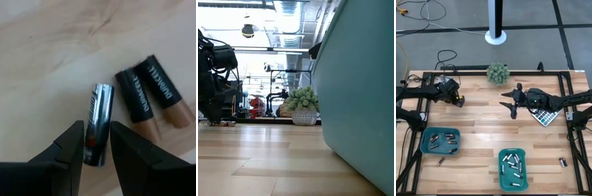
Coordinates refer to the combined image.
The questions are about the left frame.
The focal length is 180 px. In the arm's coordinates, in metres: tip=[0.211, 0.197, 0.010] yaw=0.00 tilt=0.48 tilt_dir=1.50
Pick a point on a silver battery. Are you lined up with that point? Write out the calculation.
Silver battery: at (99, 122)
Spot straight below the gripper: (97, 130)
Error right in the image ≈ 0.001 m
Error up in the image ≈ 0.004 m
Image right, in the arm's axes = (cos(yaw), sin(yaw)) = (cos(0.00), sin(0.00)) = (1.000, 0.000)
Image up, in the arm's axes = (-sin(yaw), cos(yaw)) = (0.000, 1.000)
Move = error right * image right + error up * image up = 0.001 * (1.000, 0.000) + 0.004 * (0.000, 1.000) = (0.001, 0.004) m
New position = tip + move = (0.211, 0.197) + (0.001, 0.004) = (0.212, 0.201) m
Length of the move = sqrt(0.001^2 + 0.004^2) = 0.004 m
Lined up (within 0.02 m)? 0.004 < 0.02, so yes
